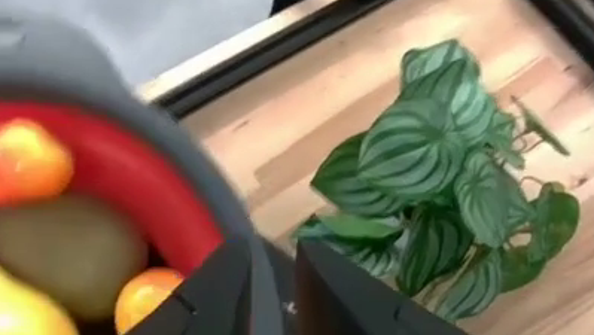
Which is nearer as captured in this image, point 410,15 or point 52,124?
point 52,124

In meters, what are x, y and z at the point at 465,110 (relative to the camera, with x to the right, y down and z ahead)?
(0.094, -0.032, 0.291)

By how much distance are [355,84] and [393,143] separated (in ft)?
0.586

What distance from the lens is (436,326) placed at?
2.69 inches

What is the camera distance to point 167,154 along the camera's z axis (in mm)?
169

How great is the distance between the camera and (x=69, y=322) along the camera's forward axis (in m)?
0.166

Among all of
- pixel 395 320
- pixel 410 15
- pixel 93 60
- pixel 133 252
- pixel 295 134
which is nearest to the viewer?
pixel 395 320

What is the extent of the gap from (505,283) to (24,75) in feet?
1.029

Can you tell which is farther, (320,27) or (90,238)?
(320,27)

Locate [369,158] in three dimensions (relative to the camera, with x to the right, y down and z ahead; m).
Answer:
(0.039, -0.005, 0.273)

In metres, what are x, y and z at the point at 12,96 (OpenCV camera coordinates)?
(-0.105, -0.027, 0.166)

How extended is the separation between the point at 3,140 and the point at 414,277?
0.244 m

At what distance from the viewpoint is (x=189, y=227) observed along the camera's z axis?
0.181 meters

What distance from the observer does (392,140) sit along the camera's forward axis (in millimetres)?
272

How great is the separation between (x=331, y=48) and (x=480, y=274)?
0.232m

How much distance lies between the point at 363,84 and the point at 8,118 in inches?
12.70

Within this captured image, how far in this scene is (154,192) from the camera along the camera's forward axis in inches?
7.30

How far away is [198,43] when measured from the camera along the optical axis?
1.390 metres

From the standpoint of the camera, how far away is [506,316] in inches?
15.67

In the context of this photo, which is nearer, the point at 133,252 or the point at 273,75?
the point at 133,252

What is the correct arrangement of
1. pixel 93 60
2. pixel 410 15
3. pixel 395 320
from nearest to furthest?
pixel 395 320
pixel 93 60
pixel 410 15

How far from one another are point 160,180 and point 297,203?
0.221 metres

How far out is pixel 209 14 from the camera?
56.24 inches
